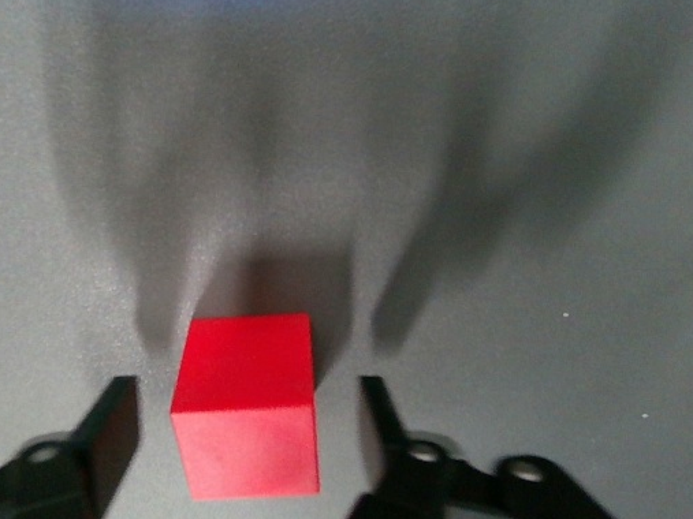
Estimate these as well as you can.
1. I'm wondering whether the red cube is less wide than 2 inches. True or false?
True
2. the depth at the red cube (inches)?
4.9
